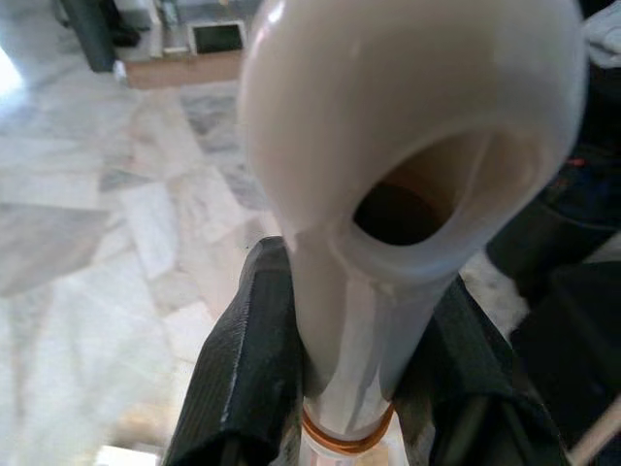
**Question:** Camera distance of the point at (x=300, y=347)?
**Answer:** Roughly 6.5 centimeters from the viewpoint.

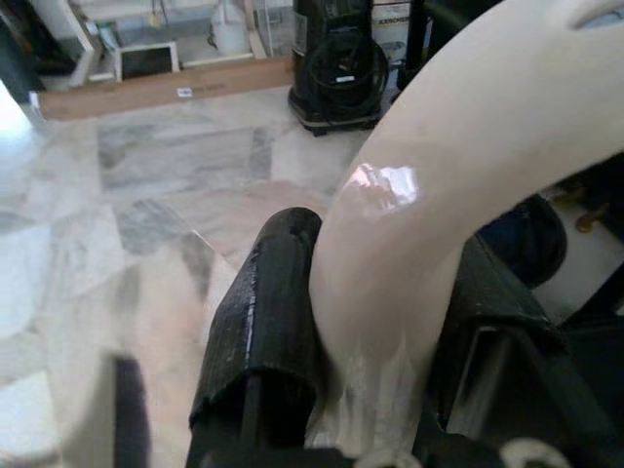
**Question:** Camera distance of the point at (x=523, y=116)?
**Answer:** Roughly 6.1 centimeters from the viewpoint.

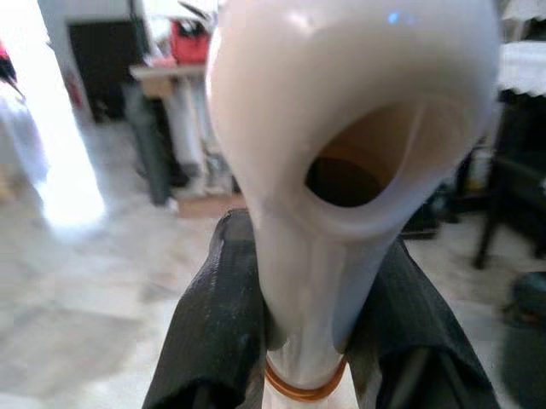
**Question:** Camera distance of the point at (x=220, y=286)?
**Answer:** Roughly 6.2 centimeters from the viewpoint.

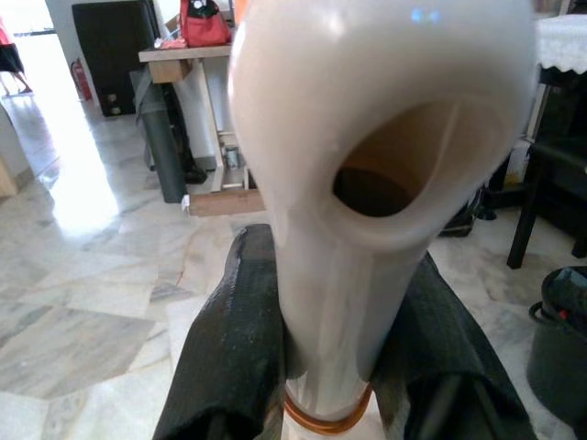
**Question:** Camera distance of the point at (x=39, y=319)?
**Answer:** Roughly 119.6 centimeters from the viewpoint.

